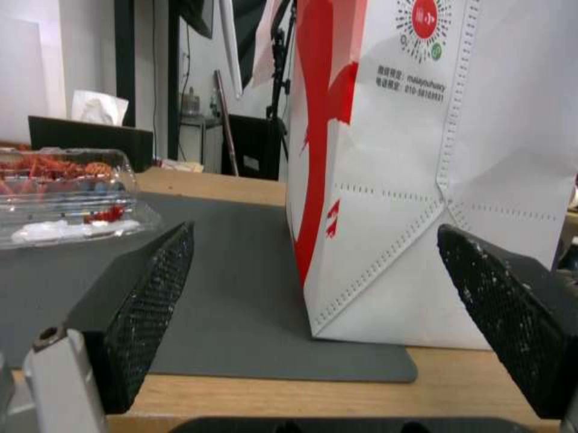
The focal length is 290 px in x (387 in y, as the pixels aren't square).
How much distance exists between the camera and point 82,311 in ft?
0.237

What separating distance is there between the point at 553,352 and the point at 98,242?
41.1cm

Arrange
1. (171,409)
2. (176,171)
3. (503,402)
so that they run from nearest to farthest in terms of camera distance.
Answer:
1. (171,409)
2. (503,402)
3. (176,171)

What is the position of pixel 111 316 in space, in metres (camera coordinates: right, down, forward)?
(-0.043, 0.018, 0.070)

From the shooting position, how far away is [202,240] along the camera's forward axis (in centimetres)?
38.6

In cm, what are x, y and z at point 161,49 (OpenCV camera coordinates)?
(-54.4, -52.3, 121.8)

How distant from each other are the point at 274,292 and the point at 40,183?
15.62 inches

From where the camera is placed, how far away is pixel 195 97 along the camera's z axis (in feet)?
6.320

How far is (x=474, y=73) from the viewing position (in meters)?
0.206

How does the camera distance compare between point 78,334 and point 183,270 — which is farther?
point 183,270

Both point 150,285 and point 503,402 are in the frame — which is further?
point 503,402

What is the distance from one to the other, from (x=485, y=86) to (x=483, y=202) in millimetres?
64

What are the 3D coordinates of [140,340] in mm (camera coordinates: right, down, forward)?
(-42, 26, 81)

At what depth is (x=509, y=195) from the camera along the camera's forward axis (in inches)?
8.70

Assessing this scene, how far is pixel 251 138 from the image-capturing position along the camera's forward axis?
2717 mm

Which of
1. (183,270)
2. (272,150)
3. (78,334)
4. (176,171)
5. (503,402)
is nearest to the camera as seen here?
(78,334)

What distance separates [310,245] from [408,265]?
8.0 centimetres

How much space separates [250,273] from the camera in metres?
0.319

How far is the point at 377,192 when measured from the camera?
0.705ft

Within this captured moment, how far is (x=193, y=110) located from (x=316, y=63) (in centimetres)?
180.1

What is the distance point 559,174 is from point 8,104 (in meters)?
1.014

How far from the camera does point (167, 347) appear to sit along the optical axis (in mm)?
205

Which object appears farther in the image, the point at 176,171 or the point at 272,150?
the point at 272,150
